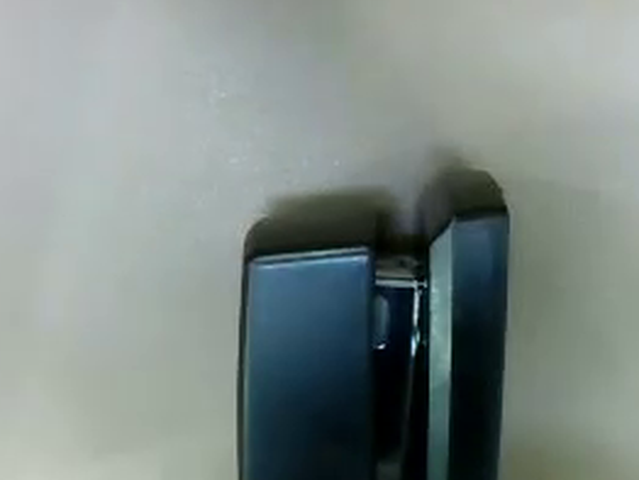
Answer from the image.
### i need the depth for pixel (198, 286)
about 0.139 m

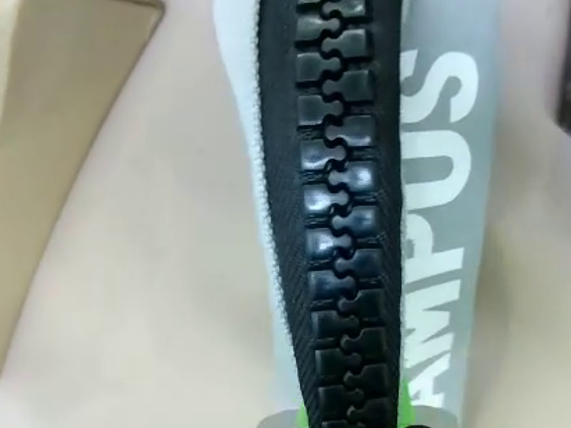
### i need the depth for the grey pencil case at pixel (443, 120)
about 0.137 m

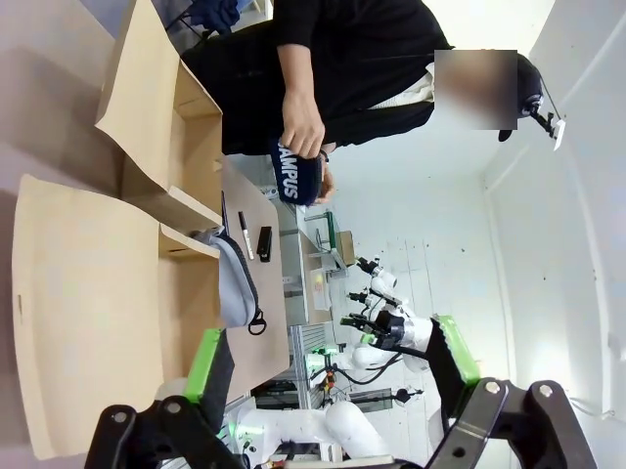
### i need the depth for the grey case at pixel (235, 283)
about 0.687 m

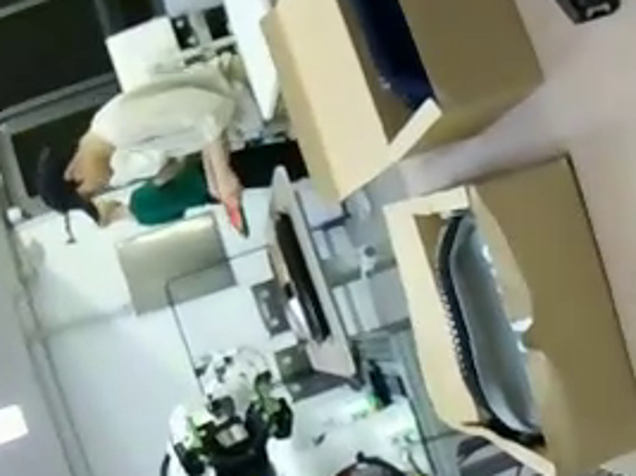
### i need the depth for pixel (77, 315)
about 6.288 m

